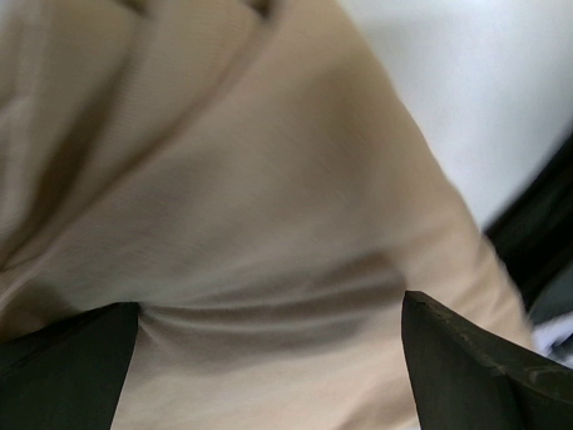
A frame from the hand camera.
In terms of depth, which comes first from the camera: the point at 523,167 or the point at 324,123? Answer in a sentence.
Checking the point at 523,167 against the point at 324,123, the one with less depth is the point at 324,123.

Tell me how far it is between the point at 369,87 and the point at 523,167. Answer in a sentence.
As the crow flies, the point at 369,87 to the point at 523,167 is 3.5 inches.

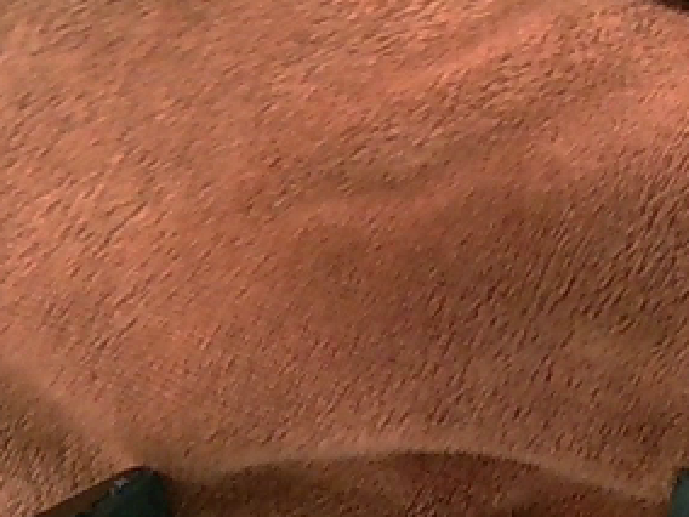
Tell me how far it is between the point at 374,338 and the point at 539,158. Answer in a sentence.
As the crow flies, the point at 374,338 to the point at 539,158 is 1.3 inches.

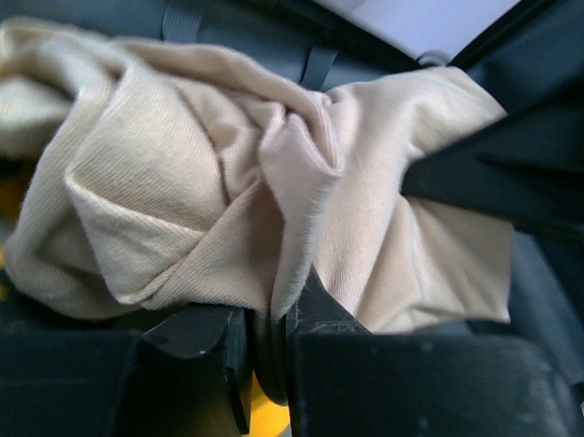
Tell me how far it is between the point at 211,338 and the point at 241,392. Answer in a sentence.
As the crow flies, the point at 211,338 to the point at 241,392 is 1.0 inches.

